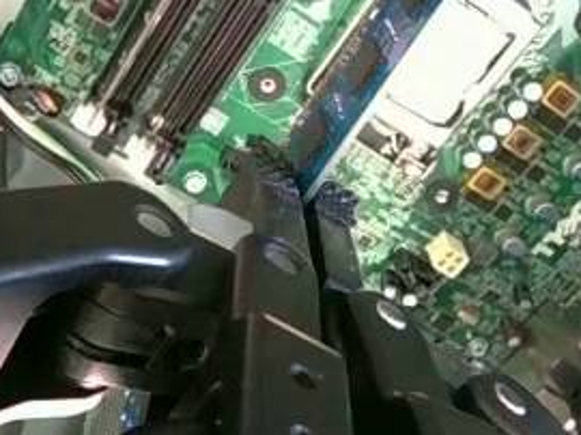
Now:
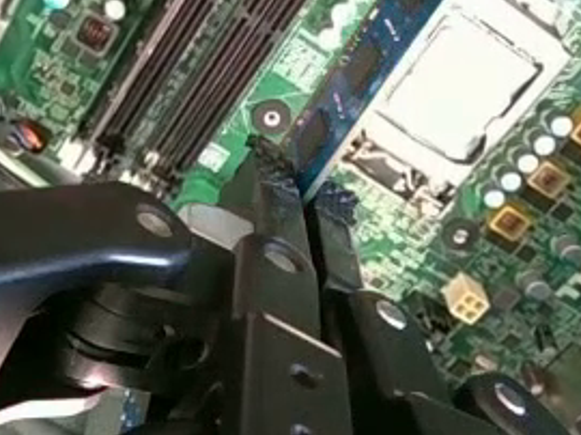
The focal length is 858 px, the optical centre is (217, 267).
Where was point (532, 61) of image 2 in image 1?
[505, 31]
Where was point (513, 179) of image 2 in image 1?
[489, 141]
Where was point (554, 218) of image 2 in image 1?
[528, 179]
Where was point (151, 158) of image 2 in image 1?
[157, 122]
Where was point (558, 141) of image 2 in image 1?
[530, 105]
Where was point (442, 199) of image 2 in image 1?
[424, 160]
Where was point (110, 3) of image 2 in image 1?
out of view
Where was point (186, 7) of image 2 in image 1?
out of view
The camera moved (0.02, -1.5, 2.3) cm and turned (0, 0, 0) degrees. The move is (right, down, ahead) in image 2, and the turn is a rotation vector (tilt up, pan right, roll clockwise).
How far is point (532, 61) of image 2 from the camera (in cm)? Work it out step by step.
Match in image 1: (505, 31)
Lens distortion: small
With the camera's turn undone = (505, 31) rotated by (0, 0, 0) degrees = (505, 31)
Shift in y = 31 − 61 = -30 px
Pixels from centre = 31 − 267 = -236 px
Depth = (focal length × move down − pixels from centre × move ahead) / shift = (858 × (-1.5) − (-236) × 2.3) / (-30) = (-1287 − (-542.8)) / (-30) = -744.2 / (-30) = 24.8 cm
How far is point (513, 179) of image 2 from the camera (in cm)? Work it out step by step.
Match in image 1: (489, 141)
Lens distortion: small
With the camera's turn undone = (489, 141) rotated by (0, 0, 0) degrees = (489, 141)
Shift in y = 141 − 179 = -38 px
Pixels from centre = 141 − 267 = -126 px
Depth = (focal length × move down − pixels from centre × move ahead) / shift = (858 × (-1.5) − (-126) × 2.3) / (-38) = (-1287 − (-289.8)) / (-38) = -997.2 / (-38) = 26.2 cm
